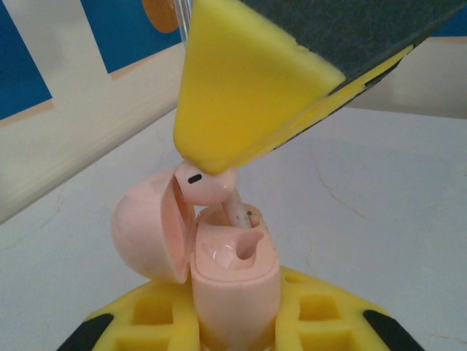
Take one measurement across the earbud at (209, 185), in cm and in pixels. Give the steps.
Real size ≈ 1.5 cm
Edges: (177, 180), (233, 190)
Apparent size = sqrt((233 - 177)^2 + (190 - 180)^2) = 57 px
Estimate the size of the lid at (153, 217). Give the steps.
Real size ≈ 2.5 cm
Edges: (153, 175), (153, 278)
Apparent size = 278 - 175 = 103 px
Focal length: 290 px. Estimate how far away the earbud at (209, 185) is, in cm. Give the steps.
Depth = focal length * real size / apparent size = 290 * 1.5 / 57 = 7.6 cm
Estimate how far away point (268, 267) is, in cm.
6.1
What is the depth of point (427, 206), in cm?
36.3
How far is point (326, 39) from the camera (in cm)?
5.4
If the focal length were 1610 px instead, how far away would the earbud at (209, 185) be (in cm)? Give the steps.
Depth = focal length * real size / apparent size = 1610 * 1.5 / 57 = 42.4 cm
